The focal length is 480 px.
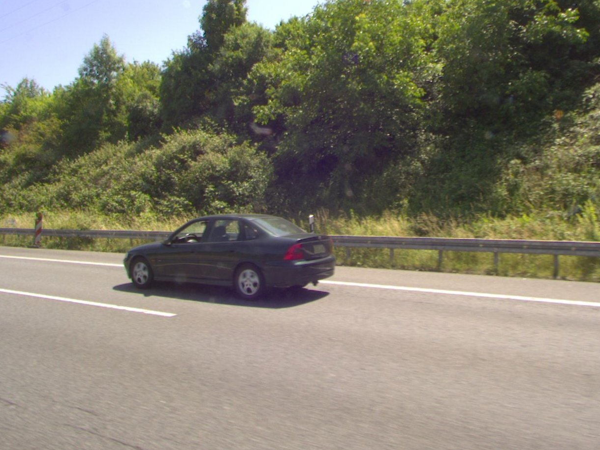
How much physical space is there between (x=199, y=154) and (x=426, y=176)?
11604 mm

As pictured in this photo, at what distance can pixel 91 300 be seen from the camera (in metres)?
8.29

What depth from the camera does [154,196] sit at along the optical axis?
77.8ft

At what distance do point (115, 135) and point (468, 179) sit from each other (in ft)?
84.9

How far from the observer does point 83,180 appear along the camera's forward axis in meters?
29.9

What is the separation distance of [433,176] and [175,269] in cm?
1124

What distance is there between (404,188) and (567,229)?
19.5 feet

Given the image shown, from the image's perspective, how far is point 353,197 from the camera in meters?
18.9

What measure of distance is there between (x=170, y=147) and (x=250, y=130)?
4160 millimetres

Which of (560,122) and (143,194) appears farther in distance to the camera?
(143,194)

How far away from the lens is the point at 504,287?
943cm

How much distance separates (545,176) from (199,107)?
21104mm

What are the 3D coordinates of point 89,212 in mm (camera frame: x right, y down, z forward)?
(-9946, -554, 23027)

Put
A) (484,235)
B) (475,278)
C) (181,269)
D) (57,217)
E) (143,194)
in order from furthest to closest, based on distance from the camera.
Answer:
1. (57,217)
2. (143,194)
3. (484,235)
4. (475,278)
5. (181,269)

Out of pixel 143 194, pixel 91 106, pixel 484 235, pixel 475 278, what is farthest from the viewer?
pixel 91 106

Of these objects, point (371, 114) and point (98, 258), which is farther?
point (371, 114)

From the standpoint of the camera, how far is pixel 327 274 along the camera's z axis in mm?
7956

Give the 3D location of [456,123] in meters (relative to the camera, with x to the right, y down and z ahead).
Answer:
(6.65, -4.14, 20.24)

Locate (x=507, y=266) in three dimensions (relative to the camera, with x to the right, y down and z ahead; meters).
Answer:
(5.00, 0.96, 11.61)

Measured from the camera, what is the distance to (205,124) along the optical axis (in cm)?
2754

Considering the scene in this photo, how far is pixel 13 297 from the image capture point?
8.53 metres

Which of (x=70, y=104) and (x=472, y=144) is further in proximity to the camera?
(x=70, y=104)

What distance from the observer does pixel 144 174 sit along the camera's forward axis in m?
24.3
